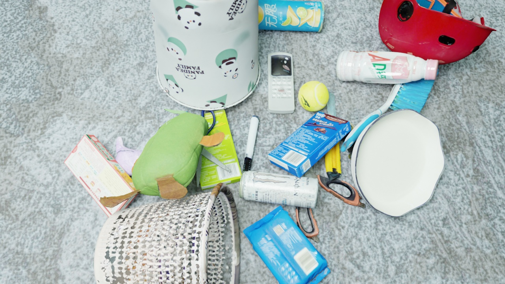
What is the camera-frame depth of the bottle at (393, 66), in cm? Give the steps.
Edges: (336, 66), (437, 68)
True span parallel to the image plane ≈ 21.4 cm
Span in pixels = √((437 - 336)² + (68 - 66)²) = 101 px
Focal length ≈ 360 px
Distance from the camera = focal length · true span / span in pixels = 360 · 21.4 / 101 = 76.3 cm
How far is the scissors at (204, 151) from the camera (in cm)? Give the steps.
Edges: (166, 108), (198, 187)
True span parallel to the image plane ≈ 17.1 cm
Span in pixels = √((198 - 166)² + (187 - 108)²) = 85 px
Distance from the camera = focal length · true span / span in pixels = 360 · 17.1 / 85 = 72.4 cm
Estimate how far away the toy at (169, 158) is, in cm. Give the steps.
Edges: (100, 201), (214, 114)
True span parallel to the image plane ≈ 24.9 cm
Span in pixels = √((214 - 100)² + (201 - 114)²) = 143 px
Distance from the camera = focal length · true span / span in pixels = 360 · 24.9 / 143 = 62.7 cm
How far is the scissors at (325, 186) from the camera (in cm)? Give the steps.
Edges: (299, 228), (354, 188)
True span parallel to the image plane ≈ 13.8 cm
Span in pixels = √((354 - 299)² + (228 - 188)²) = 68 px
Distance from the camera = focal length · true span / span in pixels = 360 · 13.8 / 68 = 73.1 cm
